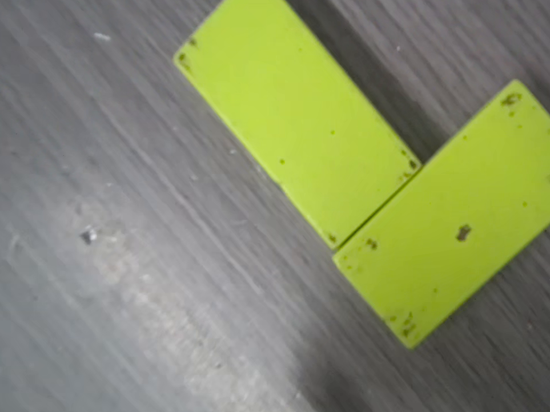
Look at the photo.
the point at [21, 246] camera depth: 0.14 meters
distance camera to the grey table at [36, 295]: 0.13 meters
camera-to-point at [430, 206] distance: 0.09 meters
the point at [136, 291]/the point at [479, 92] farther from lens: The point at [136, 291]
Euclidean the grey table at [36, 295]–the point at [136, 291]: 0.03 meters
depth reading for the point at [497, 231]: 0.08 meters
